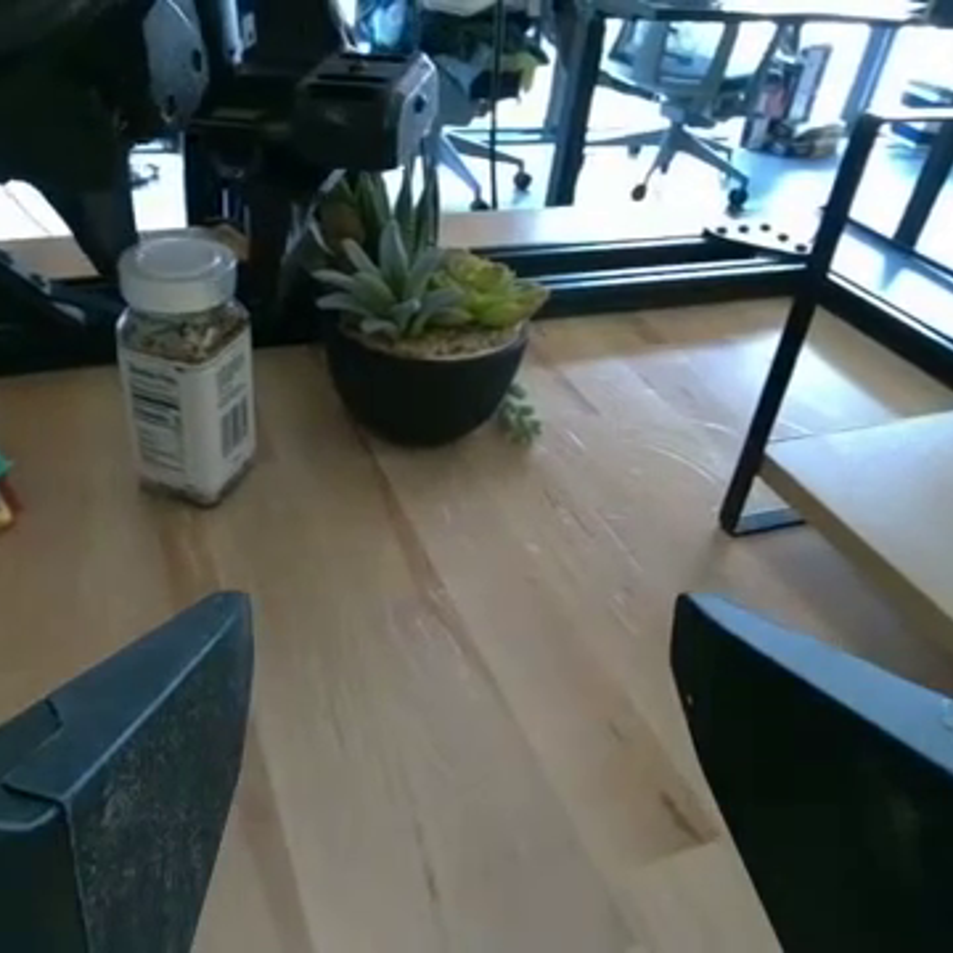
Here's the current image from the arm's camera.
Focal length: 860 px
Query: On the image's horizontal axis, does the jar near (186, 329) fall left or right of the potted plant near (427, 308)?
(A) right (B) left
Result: B
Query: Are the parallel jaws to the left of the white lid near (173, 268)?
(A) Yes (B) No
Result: B
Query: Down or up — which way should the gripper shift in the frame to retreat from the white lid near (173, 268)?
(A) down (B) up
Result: A
